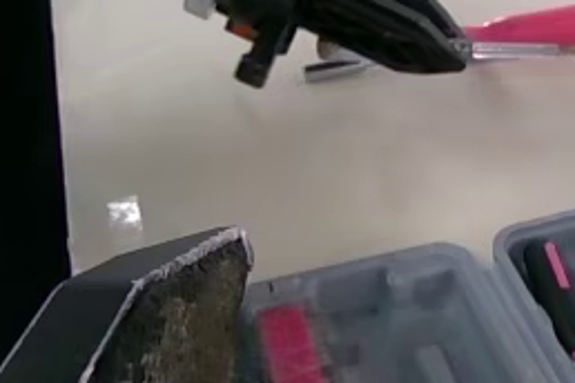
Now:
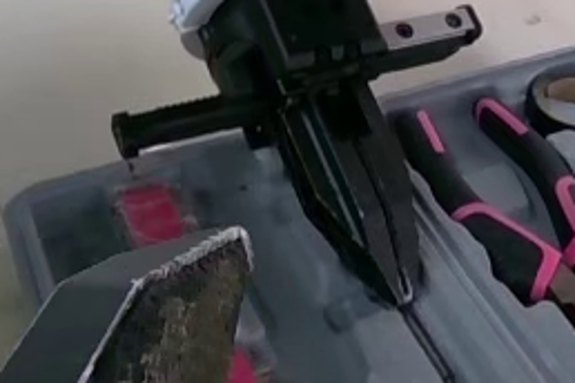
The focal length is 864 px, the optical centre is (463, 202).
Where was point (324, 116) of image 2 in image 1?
moved
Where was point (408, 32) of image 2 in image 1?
moved
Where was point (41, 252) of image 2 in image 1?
hidden
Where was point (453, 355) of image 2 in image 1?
out of view
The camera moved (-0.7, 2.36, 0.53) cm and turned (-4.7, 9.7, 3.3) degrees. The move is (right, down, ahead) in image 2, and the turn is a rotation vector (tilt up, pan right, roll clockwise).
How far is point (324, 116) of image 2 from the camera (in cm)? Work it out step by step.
Match in image 1: it moved, so can't triangulate
Estimated depth ≈ 27.5 cm
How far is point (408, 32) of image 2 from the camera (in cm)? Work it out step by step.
Match in image 1: it moved, so can't triangulate
Estimated depth ≈ 28.5 cm
